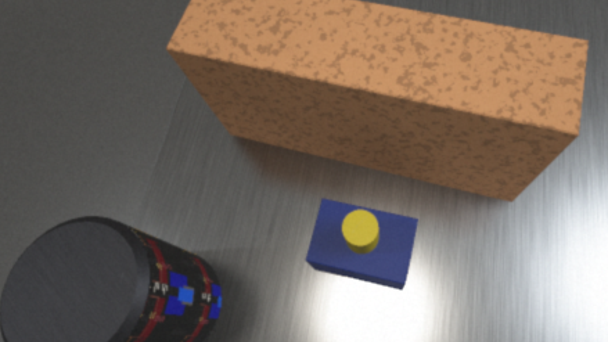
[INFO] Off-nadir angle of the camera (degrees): 23
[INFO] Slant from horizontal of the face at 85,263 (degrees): 0
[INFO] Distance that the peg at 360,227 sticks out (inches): 1.1
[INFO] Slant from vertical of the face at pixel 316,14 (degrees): 90
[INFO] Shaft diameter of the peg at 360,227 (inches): 0.8
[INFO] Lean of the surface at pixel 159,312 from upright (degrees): 0
